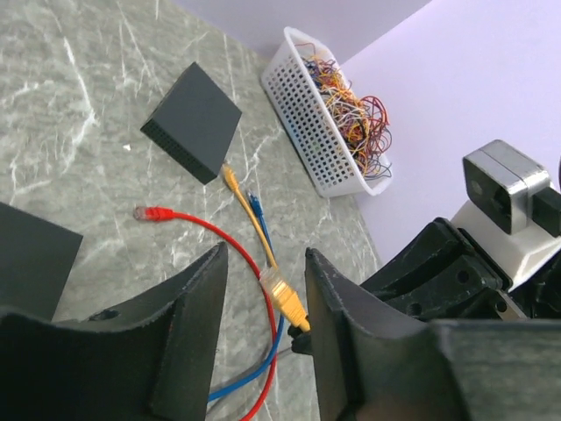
### How far into the scene is the yellow plug at [285, 296], counting from the camera (centimetres)? Roughly is fine.
About 20 cm.

### So how far away from us is pixel [498, 204] in this picture (centimetres)? Roughly is fine.
About 19 cm.

### Can you tell me whether pixel [249, 403] or pixel [543, 278] is closer to the camera?
Pixel [543, 278].

### Any idea how far the yellow plug at [285, 296] is from pixel [159, 317] (centimetres)? Roughly is fine.
About 13 cm.

### What's the z-distance of pixel [453, 112] from the camera (centimetres)? Roughly is fine.
About 75 cm.

### What distance separates pixel [145, 227] from the camera (centimetres)? Roughly is fine.
About 34 cm.

